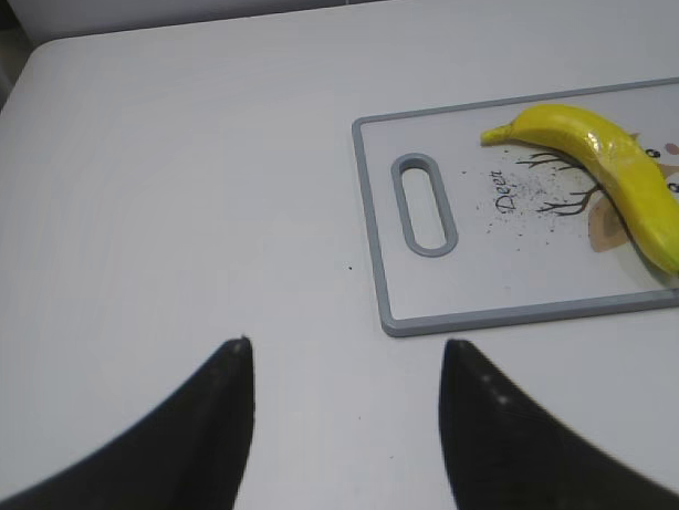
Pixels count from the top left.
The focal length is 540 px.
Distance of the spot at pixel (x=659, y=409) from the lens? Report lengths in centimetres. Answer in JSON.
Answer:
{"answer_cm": 33.2}
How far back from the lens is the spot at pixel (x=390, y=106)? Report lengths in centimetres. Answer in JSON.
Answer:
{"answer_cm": 51.8}
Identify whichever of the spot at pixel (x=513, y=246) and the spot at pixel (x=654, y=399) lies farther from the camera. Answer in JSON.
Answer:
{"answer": "spot at pixel (x=513, y=246)"}
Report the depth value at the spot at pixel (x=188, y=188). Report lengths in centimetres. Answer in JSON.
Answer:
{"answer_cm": 47.6}
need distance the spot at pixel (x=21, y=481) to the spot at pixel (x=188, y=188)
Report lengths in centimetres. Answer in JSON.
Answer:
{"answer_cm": 24.8}
